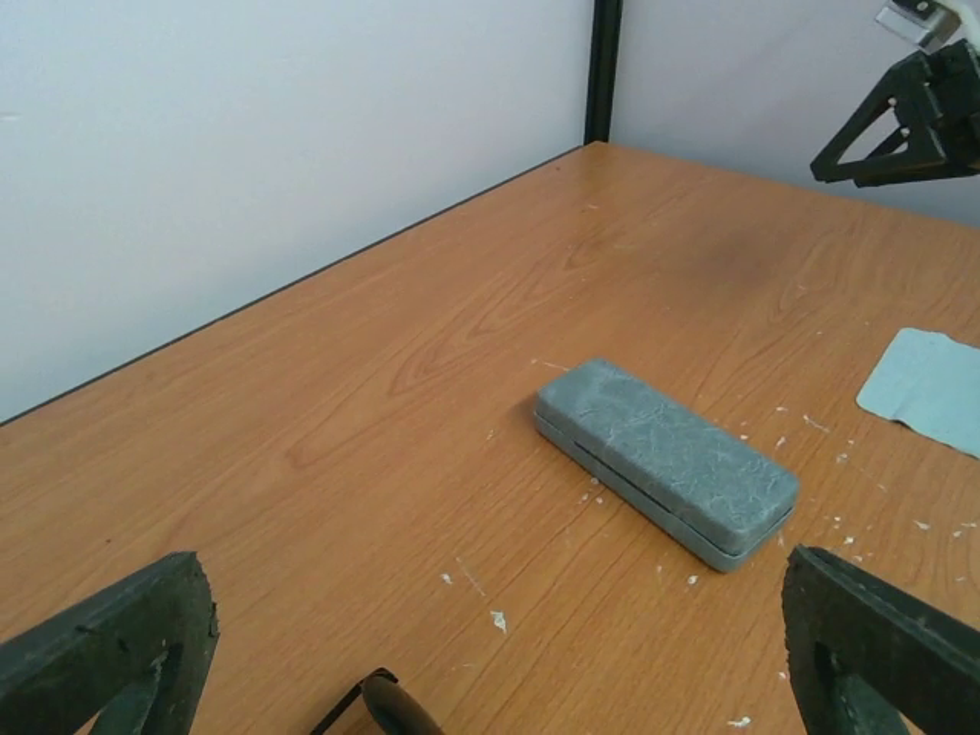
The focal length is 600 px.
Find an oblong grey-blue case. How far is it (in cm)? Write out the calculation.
Position in the image: (715, 493)
Edges: (555, 379), (771, 533)
Span in pixels = √((771 − 555)² + (533 − 379)²) = 265 px
Actual span ≈ 16.1 cm
Depth = focal length × actual span ÷ span in pixels = 600 × 16.1 ÷ 265 = 36.5 cm
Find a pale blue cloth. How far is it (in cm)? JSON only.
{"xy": [924, 383], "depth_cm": 45.1}
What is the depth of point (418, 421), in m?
0.434
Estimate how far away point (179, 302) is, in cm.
54.5
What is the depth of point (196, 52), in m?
0.465
